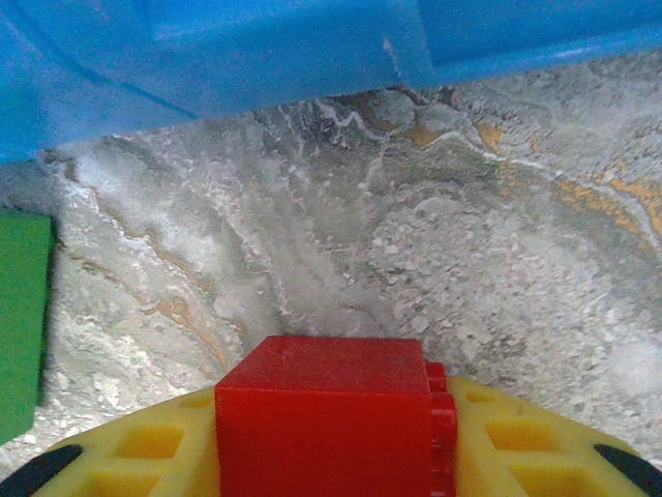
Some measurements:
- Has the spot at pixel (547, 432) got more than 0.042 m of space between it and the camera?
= yes
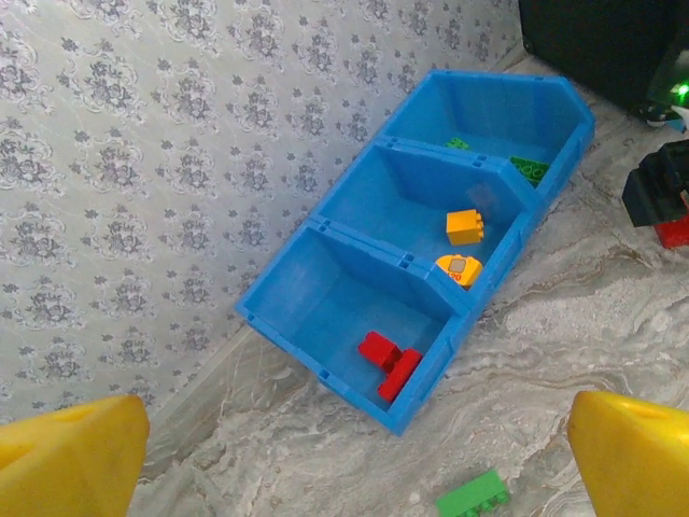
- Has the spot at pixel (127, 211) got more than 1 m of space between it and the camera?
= no
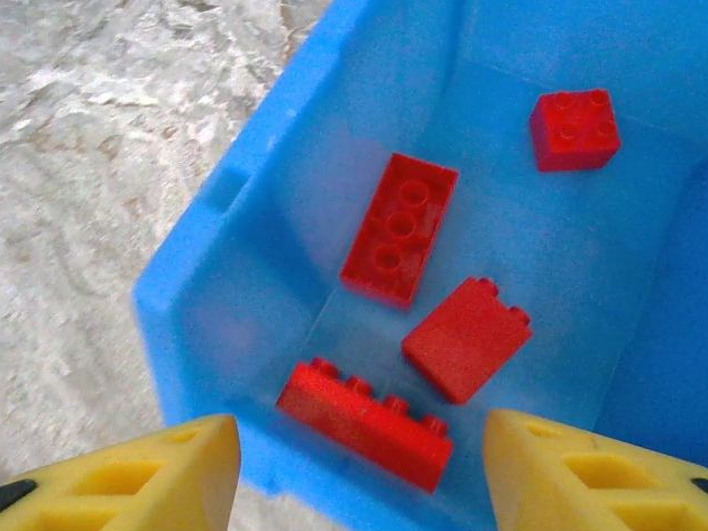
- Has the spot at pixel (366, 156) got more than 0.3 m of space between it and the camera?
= no
